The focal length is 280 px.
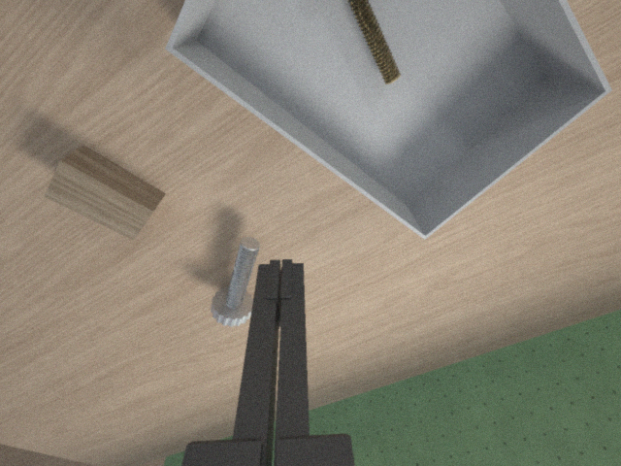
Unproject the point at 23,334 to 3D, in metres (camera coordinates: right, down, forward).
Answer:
(-0.305, 0.108, 0.303)

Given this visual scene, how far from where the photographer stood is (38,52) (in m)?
0.157

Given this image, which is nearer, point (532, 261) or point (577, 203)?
point (577, 203)

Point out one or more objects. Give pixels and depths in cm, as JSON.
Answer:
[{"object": "bolt", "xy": [233, 302], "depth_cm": 25.4}, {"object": "block", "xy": [103, 192], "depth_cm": 18.3}, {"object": "tray", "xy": [414, 125], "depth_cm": 19.2}]

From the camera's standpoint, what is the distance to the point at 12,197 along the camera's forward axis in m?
0.208

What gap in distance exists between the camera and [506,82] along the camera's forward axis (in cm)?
17.9

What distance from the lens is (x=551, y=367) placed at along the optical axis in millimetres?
430

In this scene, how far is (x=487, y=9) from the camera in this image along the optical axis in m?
0.156

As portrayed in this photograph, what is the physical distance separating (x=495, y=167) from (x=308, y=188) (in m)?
0.125

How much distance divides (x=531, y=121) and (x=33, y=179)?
0.331m

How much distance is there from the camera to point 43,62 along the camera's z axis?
0.524 feet

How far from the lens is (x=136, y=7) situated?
0.148 meters

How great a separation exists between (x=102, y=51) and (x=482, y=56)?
0.718ft

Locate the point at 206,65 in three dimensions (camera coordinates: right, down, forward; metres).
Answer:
(-0.050, -0.081, 0.137)

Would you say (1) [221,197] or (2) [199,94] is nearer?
(2) [199,94]

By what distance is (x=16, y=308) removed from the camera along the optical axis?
278 mm

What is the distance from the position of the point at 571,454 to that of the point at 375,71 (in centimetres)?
51.8

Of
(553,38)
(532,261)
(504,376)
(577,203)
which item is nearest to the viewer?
(553,38)
